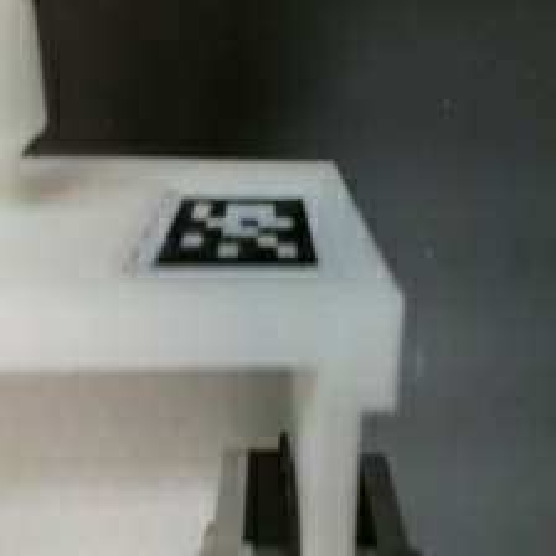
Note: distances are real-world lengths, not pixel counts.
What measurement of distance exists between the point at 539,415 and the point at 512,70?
7.7cm

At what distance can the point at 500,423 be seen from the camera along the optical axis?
0.149 meters

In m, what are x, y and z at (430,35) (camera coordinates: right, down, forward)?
(0.043, -0.038, 0.113)

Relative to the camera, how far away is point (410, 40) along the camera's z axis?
113 mm

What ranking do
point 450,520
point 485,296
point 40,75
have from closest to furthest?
point 40,75 → point 485,296 → point 450,520

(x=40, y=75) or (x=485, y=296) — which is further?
(x=485, y=296)

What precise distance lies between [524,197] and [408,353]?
0.152 ft

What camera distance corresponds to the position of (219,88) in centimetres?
11.6

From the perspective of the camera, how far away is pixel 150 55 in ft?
0.373

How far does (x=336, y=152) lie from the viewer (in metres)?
0.121

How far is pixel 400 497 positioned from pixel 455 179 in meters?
0.075

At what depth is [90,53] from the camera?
0.371 ft

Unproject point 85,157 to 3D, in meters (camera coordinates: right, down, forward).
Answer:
(-0.060, -0.020, 0.121)

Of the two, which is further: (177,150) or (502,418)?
(502,418)

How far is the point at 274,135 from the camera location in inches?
4.72

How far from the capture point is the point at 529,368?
14.2 cm

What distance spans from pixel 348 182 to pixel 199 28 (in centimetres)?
5.1

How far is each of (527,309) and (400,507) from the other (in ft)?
0.208

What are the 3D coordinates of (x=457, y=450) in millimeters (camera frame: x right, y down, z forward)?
(68, 38, 152)

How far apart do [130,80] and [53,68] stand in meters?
0.022

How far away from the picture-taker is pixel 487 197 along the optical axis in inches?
4.94

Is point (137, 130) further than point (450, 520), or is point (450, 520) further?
point (450, 520)

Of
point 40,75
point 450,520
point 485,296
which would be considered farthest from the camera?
point 450,520
